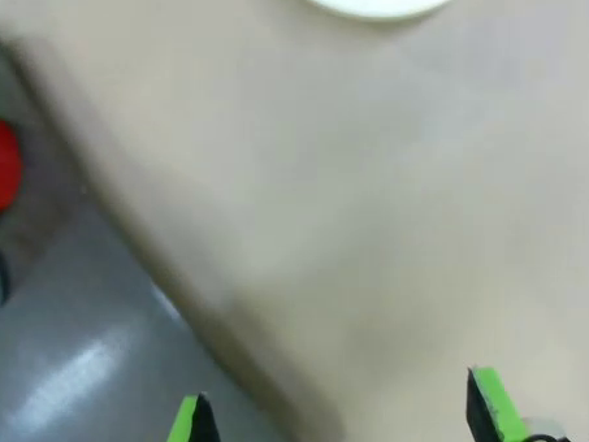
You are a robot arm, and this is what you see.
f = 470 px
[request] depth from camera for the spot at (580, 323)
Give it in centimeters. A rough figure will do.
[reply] 25 cm
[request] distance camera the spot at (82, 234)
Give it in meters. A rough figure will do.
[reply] 0.24 m
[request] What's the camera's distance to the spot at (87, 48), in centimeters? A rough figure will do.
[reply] 23 cm
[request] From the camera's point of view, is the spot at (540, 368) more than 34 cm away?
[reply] no
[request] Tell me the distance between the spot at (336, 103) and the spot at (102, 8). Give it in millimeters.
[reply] 139 mm
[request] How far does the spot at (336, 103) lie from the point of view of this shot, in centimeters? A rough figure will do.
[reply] 24 cm
